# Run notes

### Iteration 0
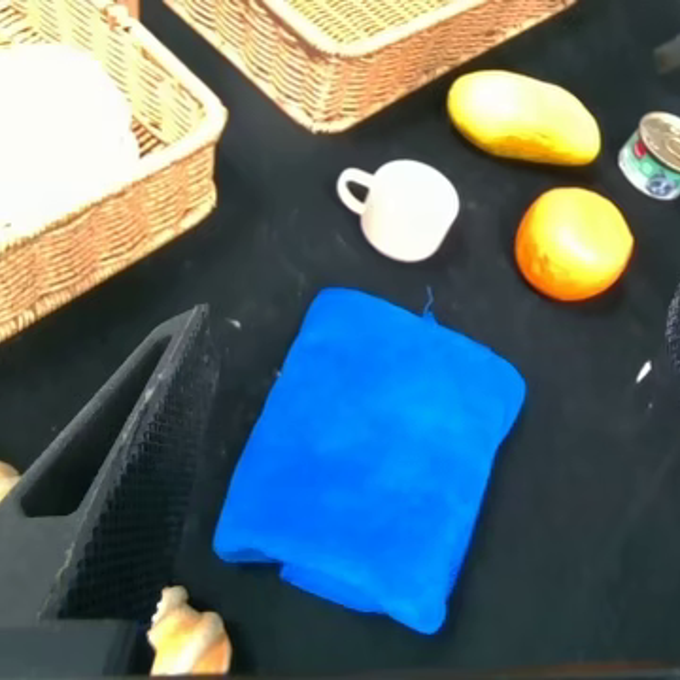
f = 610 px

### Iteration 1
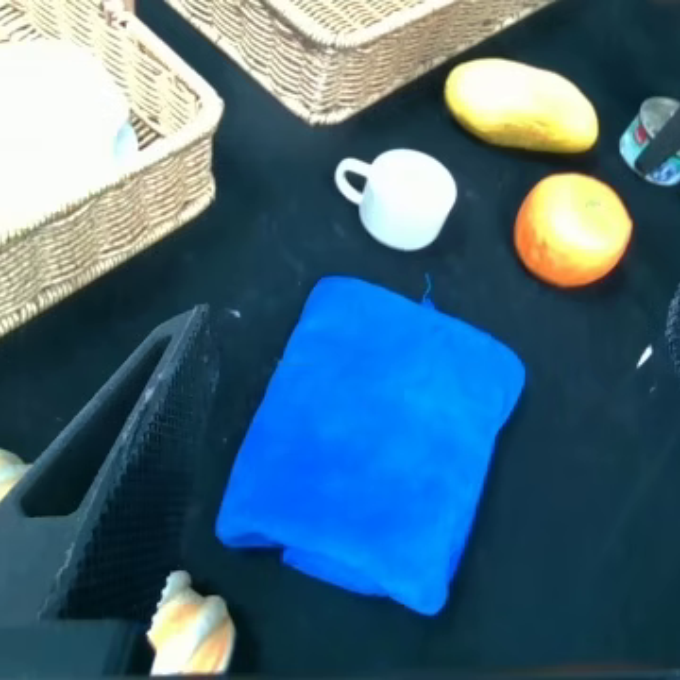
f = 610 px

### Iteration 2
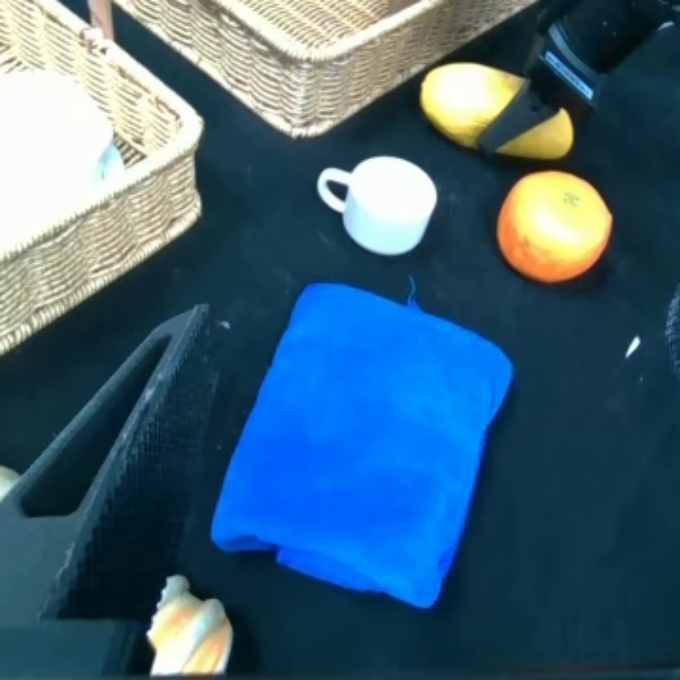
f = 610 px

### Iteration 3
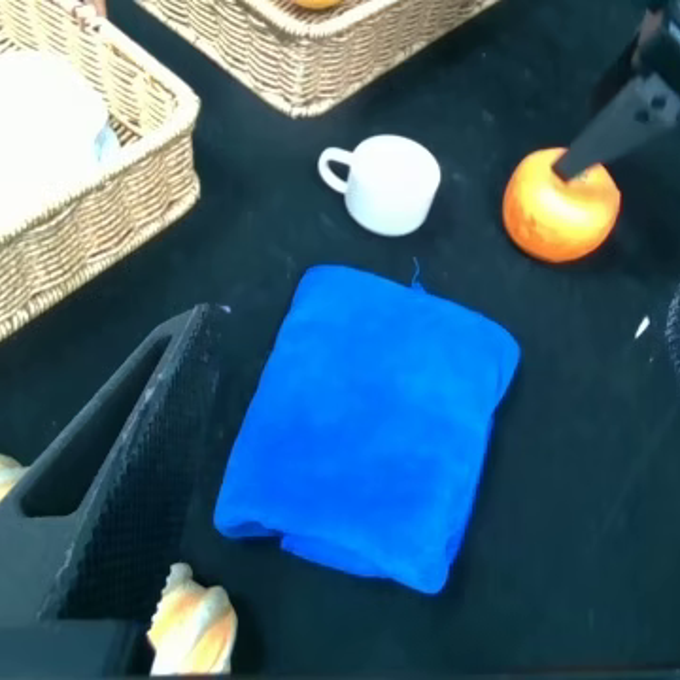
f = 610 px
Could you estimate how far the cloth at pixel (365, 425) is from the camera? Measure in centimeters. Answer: 28.8 centimetres
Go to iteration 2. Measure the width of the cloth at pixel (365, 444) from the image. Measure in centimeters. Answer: 11.8 centimetres
